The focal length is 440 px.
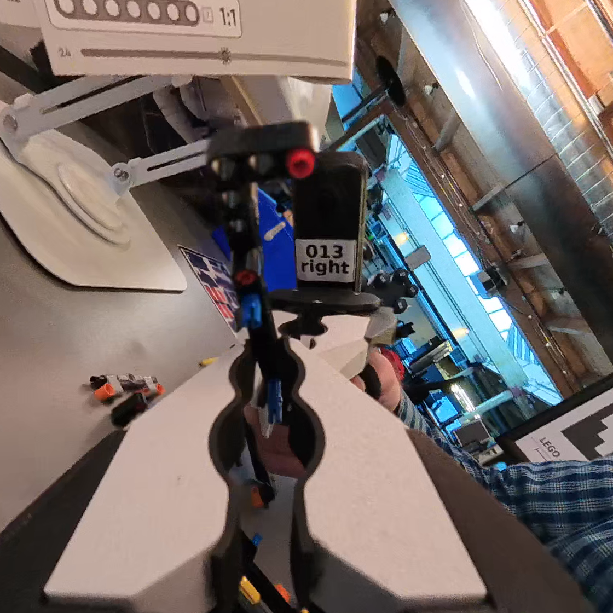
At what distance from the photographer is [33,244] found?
0.268m

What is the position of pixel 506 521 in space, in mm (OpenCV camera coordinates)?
(34, 37, 72)

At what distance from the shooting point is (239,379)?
0.373ft

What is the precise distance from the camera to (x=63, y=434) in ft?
0.630

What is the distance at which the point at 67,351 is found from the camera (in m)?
0.235

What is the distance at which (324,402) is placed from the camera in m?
0.101

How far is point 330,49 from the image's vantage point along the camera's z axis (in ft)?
0.843

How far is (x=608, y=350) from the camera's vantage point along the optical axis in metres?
4.246

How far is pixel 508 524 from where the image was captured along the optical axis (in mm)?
71

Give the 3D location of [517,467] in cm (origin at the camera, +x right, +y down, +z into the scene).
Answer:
(22.0, 17.5, 46.0)

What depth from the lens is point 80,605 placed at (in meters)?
0.052
